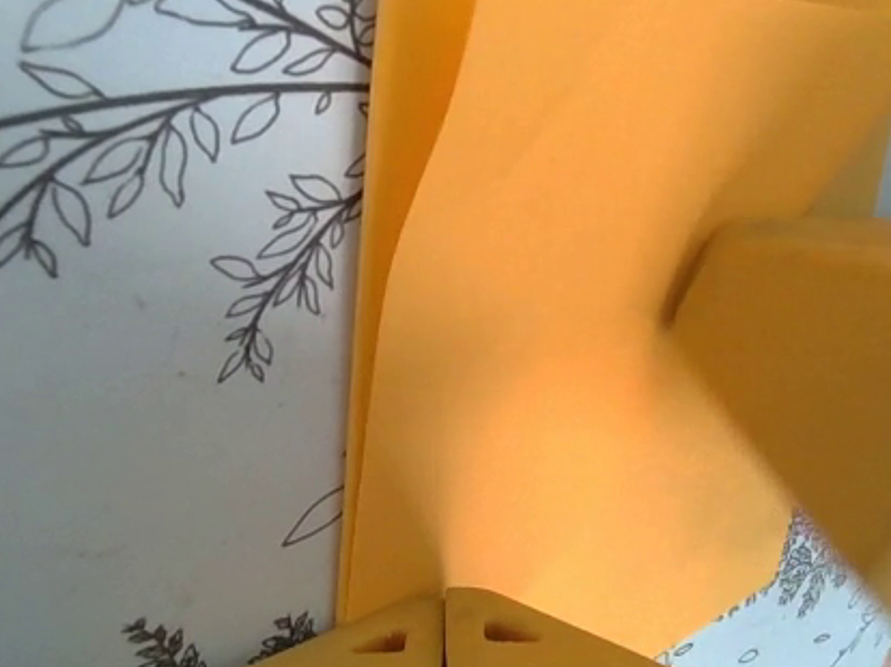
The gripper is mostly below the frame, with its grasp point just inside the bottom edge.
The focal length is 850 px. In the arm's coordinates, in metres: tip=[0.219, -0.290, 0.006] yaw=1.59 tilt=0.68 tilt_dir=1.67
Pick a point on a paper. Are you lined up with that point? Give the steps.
Paper: pixel (580, 110)
Where the gripper would land, going straight down: (438, 632)
Gap right in the picture ≈ 0.016 m
Gap up in the picture ≈ 0.055 m
Picture right, in the arm's axes = (cos(yaw), sin(yaw)) = (cos(1.59), sin(1.59)) = (-0.019, 1.000)
Picture up, in the arm's axes = (-sin(yaw), cos(yaw)) = (-1.000, -0.019)
Move = gap right × picture right + gap up × picture up = 0.016 × (-0.019, 1.000) + 0.055 × (-1.000, -0.019) = (-0.055, 0.015) m
Goal = tip + move = (0.219, -0.290) + (-0.055, 0.015) = (0.164, -0.275) m
Length of the move = √((-0.055)² + 0.015²) = 0.057 m
Lined up (within 0.02 m)? 0.057 ≥ 0.02, so no
